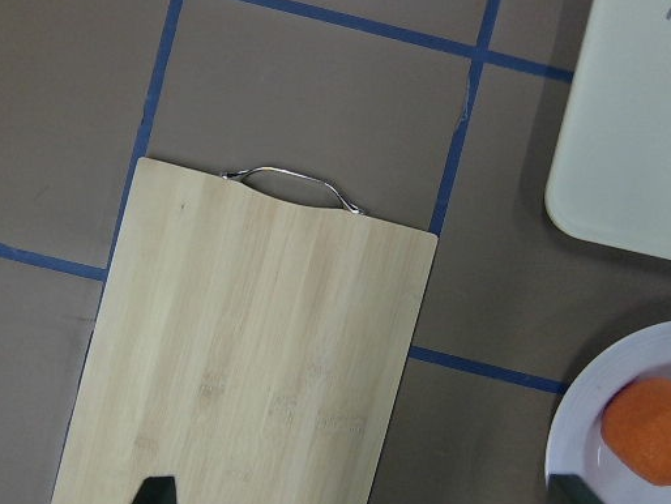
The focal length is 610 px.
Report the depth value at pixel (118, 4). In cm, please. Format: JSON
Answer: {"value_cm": 47.8}
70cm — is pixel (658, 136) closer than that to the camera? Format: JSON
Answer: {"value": true}
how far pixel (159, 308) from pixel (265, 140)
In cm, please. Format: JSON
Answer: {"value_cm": 15.7}
